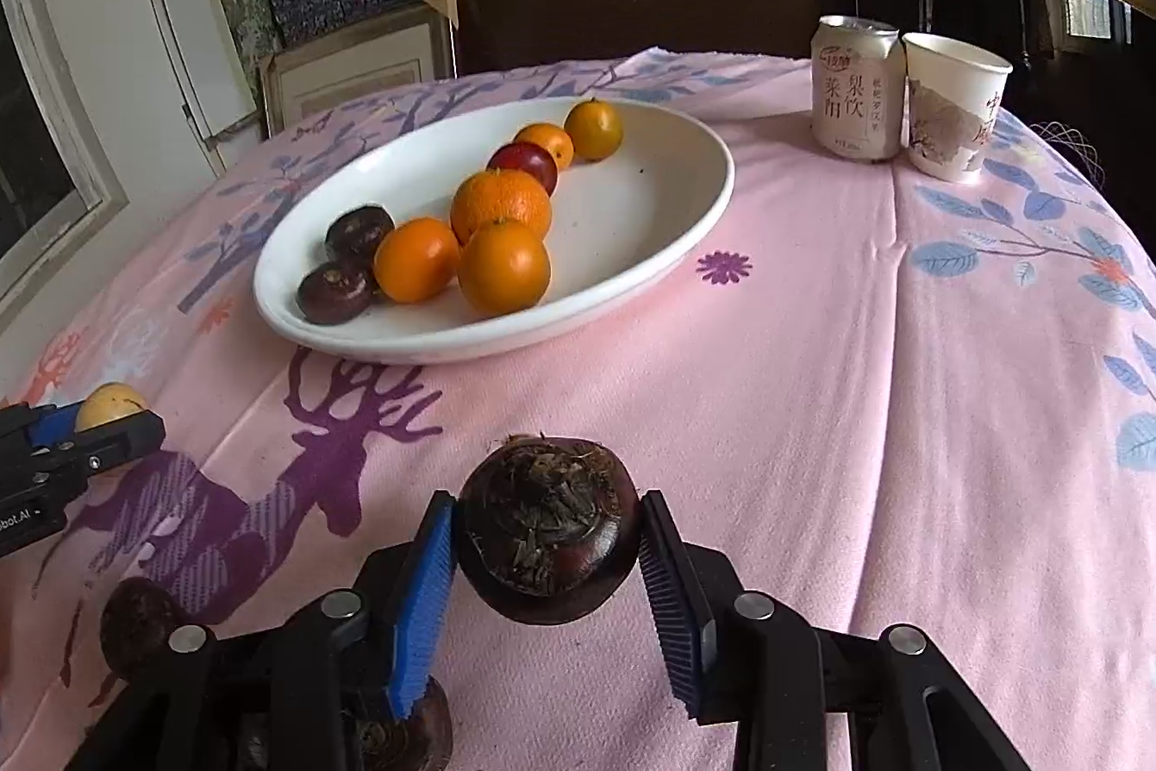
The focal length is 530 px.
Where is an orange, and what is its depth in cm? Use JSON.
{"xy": [415, 260], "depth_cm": 22.3}
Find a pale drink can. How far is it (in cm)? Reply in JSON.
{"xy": [855, 53], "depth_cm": 23.6}
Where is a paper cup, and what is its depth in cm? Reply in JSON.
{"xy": [956, 81], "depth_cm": 20.0}
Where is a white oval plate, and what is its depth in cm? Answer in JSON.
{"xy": [630, 213], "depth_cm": 26.8}
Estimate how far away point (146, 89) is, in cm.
94.1
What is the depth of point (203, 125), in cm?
114.3
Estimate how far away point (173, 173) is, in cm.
110.0
